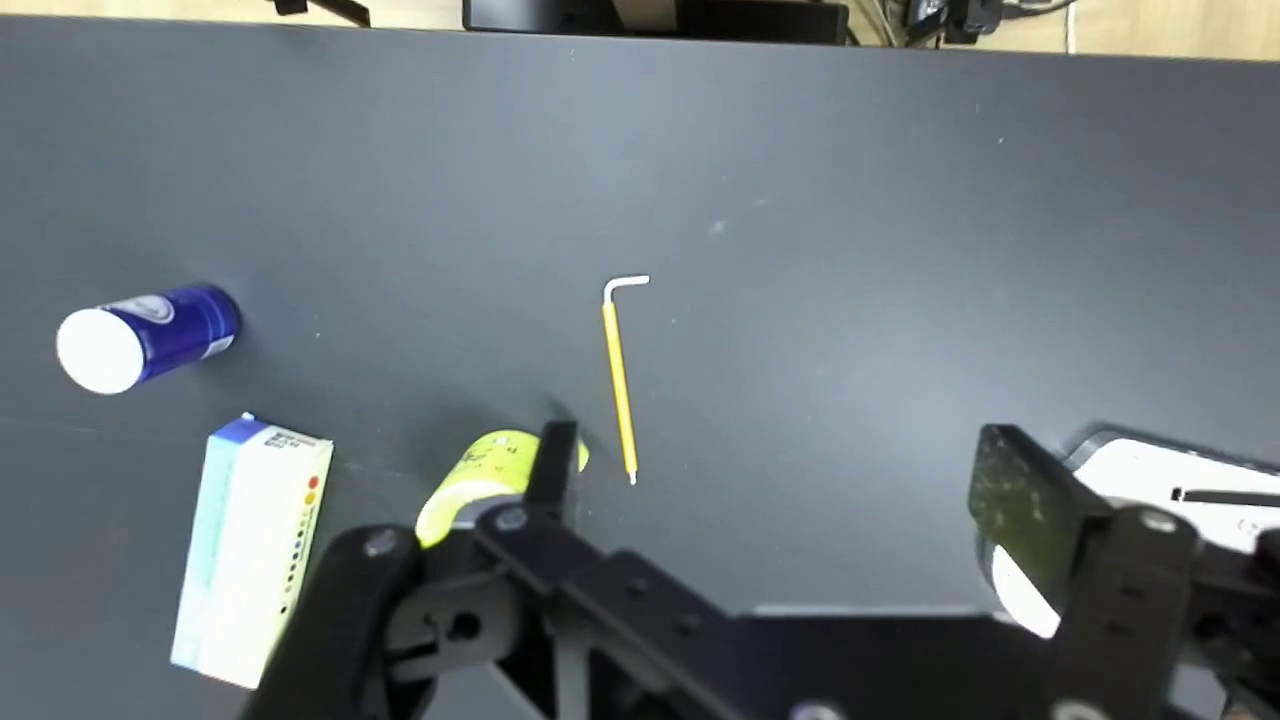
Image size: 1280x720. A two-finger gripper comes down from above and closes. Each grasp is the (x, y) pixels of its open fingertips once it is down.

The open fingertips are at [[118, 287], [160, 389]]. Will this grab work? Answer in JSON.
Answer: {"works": true}

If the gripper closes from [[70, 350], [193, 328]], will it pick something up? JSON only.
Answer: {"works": true}

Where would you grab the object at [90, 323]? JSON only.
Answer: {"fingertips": [[108, 286], [162, 391]]}

